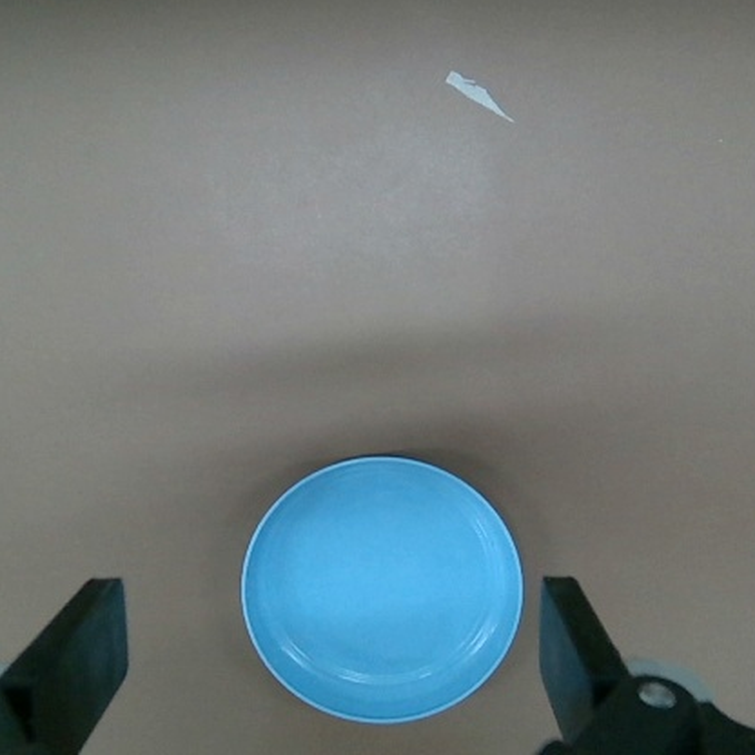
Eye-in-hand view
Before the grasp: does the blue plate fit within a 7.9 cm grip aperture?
no
